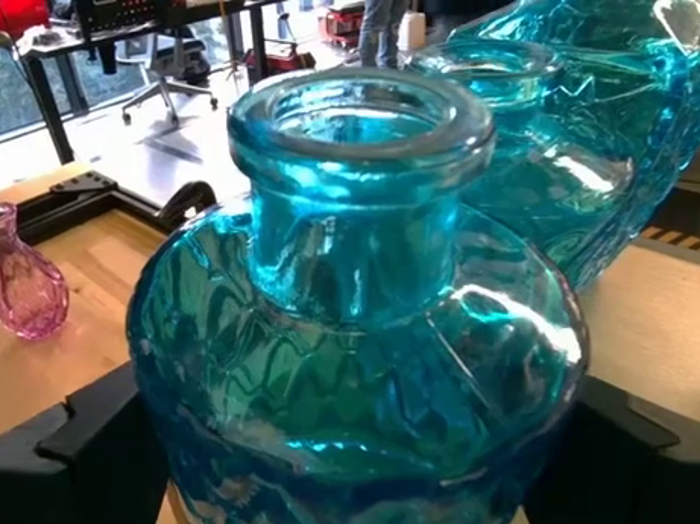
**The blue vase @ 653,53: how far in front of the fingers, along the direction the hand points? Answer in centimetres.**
About 4.2 centimetres.

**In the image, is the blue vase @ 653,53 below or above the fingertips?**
Above.

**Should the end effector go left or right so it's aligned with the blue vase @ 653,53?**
Right.

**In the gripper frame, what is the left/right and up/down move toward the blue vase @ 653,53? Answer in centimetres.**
Right 8.4 centimetres; up 6.4 centimetres.

